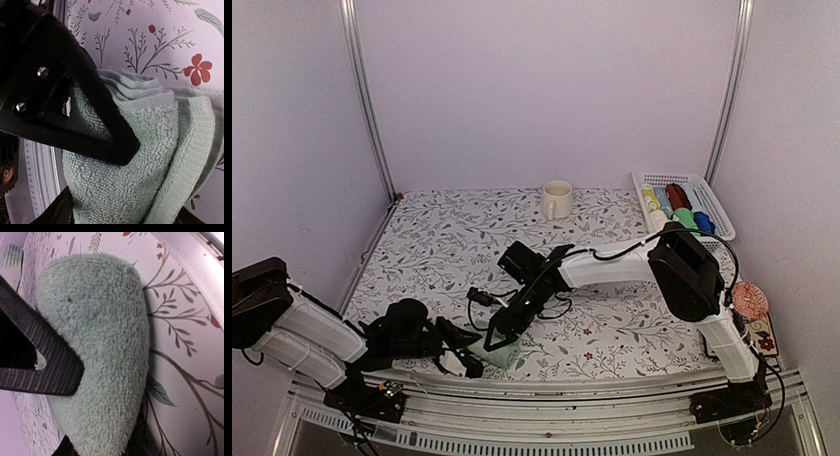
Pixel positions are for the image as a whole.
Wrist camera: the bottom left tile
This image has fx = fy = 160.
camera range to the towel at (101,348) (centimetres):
6
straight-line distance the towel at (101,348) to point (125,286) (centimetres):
3
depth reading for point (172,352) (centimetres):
8
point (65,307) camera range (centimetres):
6
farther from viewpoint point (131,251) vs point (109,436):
point (131,251)
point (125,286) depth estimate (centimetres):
6
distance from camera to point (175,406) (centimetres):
7
